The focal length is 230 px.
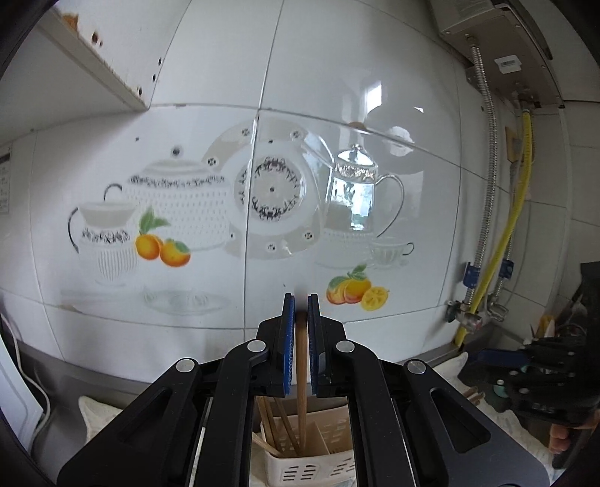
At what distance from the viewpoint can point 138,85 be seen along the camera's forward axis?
13.3 cm

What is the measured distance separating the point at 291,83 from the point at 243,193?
0.452 ft

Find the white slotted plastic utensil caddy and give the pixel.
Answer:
(300, 465)

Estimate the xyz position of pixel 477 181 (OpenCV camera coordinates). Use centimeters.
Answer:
(32.8, -11.6, 33.5)

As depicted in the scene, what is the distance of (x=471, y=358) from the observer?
429 mm

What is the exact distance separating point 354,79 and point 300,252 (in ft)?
0.745

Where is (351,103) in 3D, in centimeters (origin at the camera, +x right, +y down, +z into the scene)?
(5.8, -16.8, 23.9)

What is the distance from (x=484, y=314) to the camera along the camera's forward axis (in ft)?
1.394

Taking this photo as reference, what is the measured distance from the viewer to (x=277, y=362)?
73 mm

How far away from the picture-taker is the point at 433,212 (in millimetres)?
310

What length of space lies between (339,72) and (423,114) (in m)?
0.145

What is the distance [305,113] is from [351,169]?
0.084 meters

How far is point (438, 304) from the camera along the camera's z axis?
36.1 cm

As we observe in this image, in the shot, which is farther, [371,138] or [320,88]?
[371,138]

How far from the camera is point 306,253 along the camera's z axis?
263mm

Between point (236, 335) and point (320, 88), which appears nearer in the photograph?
point (320, 88)

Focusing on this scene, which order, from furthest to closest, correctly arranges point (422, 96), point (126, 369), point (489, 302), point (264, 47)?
point (489, 302) → point (422, 96) → point (126, 369) → point (264, 47)

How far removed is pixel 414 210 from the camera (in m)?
0.297
